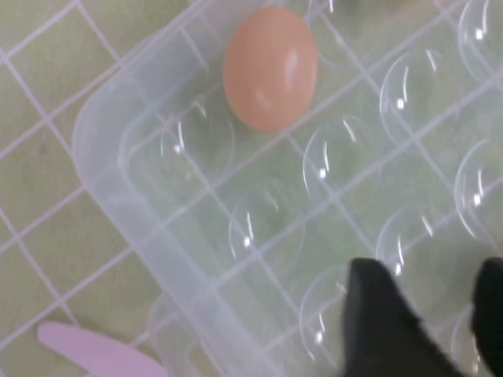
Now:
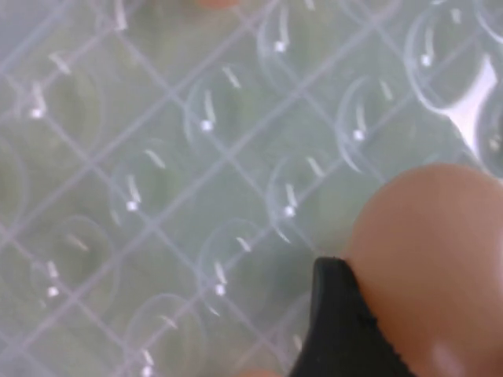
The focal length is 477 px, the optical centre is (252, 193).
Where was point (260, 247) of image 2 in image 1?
[442, 233]
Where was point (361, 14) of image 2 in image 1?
out of view
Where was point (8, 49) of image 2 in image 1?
[229, 28]
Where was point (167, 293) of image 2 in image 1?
[342, 263]
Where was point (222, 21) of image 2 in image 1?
[423, 10]
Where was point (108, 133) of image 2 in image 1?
[304, 108]
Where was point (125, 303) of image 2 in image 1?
[302, 267]
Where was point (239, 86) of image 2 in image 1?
[434, 69]
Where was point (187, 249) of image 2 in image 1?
[365, 223]
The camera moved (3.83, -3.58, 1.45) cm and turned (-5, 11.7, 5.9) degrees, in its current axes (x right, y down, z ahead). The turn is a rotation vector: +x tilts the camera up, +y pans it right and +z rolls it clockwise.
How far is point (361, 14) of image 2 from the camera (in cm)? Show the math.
Match in image 1: out of view, so can't triangulate
Estimated depth ≈ 23.3 cm
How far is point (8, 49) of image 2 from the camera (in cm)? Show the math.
Match in image 1: (229, 28)
Lens distortion: small
With the camera's turn undone = (229, 28) rotated by (5, -11.7, -5.9) degrees = (106, -18)
Parallax in x = 106 - 8 = 98 px
Pixels from centre = 106 - 252 = -146 px
Depth = (focal length · move right - pixels from centre · move ahead) / parallax = (477 · 3.83 - (-146) · 1.45) / 98 = (1826.91 - (-211.7)) / 98 = 2038.61 / 98 = 20.8 cm
